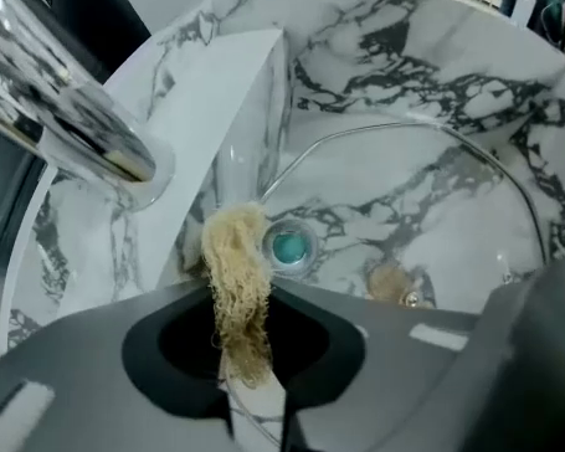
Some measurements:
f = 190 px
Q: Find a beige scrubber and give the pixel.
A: (x=237, y=268)
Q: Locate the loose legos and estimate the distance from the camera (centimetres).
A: I can't find the loose legos in this picture.
